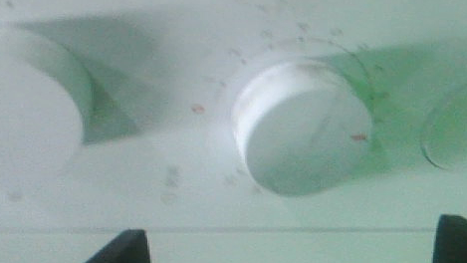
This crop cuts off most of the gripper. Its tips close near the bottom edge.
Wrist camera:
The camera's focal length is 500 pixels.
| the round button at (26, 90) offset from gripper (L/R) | left: 0.055 m |
